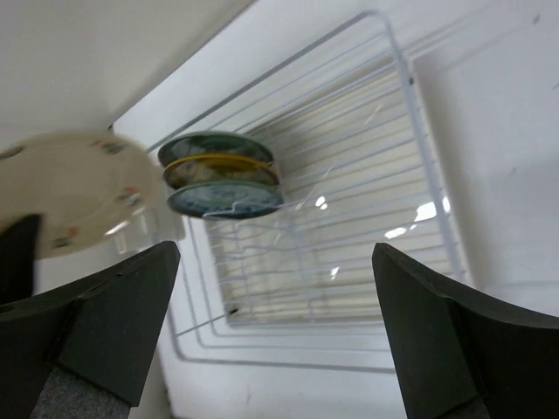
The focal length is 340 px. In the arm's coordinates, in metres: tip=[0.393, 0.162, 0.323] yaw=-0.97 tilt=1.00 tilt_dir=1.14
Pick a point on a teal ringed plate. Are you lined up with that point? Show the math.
Teal ringed plate: pixel (260, 153)
Where the gripper would land if it went straight down: (445, 213)
Offset right in the image ≈ -0.204 m
Offset up in the image ≈ 0.070 m
Image right, in the arm's axes = (cos(yaw), sin(yaw)) = (cos(-0.97), sin(-0.97)) = (0.565, -0.825)
Image up, in the arm's axes = (-sin(yaw), cos(yaw)) = (0.825, 0.565)
Move = offset right · image right + offset up · image up = -0.204 · (0.565, -0.825) + 0.070 · (0.825, 0.565) = (-0.058, 0.208) m
New position = tip + move = (0.393, 0.162) + (-0.058, 0.208) = (0.335, 0.370) m
Length of the move = √((-0.058)² + 0.208²) = 0.216 m
Lined up (within 0.02 m)? 0.216 ≥ 0.02, so no
